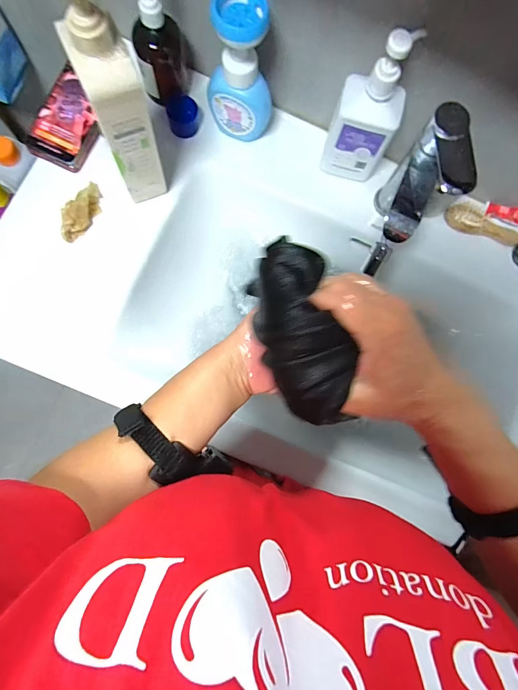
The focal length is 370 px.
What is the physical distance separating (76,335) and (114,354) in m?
0.060

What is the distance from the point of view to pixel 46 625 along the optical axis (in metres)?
0.154

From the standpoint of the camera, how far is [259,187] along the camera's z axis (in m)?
0.600

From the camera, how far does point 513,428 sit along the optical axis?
22.03 inches

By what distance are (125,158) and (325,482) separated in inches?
19.17

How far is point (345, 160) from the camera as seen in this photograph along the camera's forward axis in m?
0.542

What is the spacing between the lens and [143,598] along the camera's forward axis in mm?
161

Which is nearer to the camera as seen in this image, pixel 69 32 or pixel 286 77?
pixel 69 32

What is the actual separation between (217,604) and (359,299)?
0.181m

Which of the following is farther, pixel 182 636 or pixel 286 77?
pixel 286 77

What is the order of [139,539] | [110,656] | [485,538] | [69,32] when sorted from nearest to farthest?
[110,656]
[139,539]
[485,538]
[69,32]

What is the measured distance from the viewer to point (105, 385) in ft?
1.680

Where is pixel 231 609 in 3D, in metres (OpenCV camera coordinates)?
(-0.013, 0.119, 0.159)

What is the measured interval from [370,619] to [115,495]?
0.650ft

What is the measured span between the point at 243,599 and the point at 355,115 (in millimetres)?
525

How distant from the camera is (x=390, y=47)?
39.8cm

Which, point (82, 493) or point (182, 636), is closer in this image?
point (182, 636)

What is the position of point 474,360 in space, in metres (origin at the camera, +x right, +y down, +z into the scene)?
(0.363, 0.027, 0.610)

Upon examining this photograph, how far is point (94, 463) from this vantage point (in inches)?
11.22

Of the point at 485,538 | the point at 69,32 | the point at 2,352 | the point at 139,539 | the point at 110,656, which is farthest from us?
the point at 2,352

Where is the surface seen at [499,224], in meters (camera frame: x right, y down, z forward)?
(0.373, -0.186, 0.572)

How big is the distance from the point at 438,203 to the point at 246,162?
299 millimetres

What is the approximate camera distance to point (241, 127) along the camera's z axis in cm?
55.7
